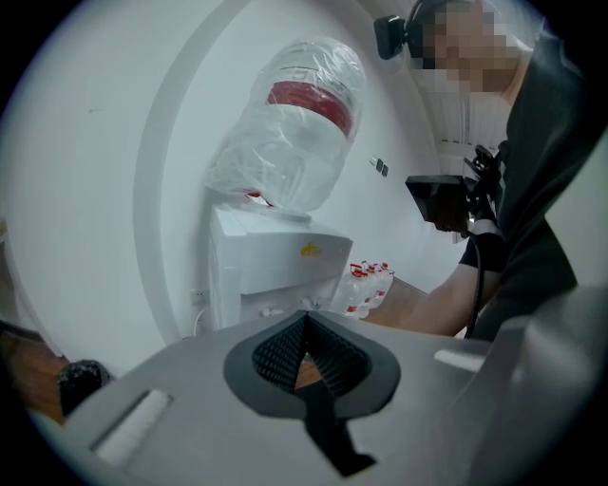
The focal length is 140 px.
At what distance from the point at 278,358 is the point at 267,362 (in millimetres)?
10

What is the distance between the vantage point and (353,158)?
3.085ft

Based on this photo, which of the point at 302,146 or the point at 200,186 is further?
the point at 200,186

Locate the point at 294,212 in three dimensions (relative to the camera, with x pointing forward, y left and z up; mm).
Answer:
(337, 30, 70)

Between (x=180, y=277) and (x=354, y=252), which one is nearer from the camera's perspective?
(x=180, y=277)

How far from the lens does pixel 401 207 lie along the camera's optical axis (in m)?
1.542

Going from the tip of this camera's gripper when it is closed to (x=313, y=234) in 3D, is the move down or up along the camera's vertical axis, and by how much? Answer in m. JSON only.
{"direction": "up", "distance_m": 0.065}

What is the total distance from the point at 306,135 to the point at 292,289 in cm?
31.4

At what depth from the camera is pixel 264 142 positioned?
0.731 feet

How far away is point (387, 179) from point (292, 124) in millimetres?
1376

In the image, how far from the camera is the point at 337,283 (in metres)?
0.379

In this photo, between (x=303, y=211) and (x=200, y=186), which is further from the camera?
(x=200, y=186)

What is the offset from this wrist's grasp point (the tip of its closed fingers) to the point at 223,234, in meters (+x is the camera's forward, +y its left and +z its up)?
(0.065, 0.118, 0.062)

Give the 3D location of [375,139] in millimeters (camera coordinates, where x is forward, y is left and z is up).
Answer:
(1007, -594, 883)

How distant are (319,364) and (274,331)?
49mm

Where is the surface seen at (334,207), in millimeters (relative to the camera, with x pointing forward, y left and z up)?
(977, -198, 239)

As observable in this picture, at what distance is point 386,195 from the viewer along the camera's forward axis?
1.295 meters

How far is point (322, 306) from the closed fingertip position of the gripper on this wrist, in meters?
0.305

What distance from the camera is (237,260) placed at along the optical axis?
0.190 meters

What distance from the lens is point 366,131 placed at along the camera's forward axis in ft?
3.037

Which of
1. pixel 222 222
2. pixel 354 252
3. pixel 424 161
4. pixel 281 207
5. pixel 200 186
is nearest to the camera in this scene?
pixel 222 222

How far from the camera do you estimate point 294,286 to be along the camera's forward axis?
299 mm

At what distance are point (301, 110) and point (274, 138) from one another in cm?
7.6

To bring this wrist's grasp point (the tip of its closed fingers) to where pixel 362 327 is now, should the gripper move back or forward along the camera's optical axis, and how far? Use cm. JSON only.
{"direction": "back", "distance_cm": 3.3}

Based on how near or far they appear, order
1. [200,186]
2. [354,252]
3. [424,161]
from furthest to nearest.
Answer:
[424,161] → [354,252] → [200,186]

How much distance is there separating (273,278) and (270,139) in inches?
9.84

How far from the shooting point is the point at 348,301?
3.287 feet
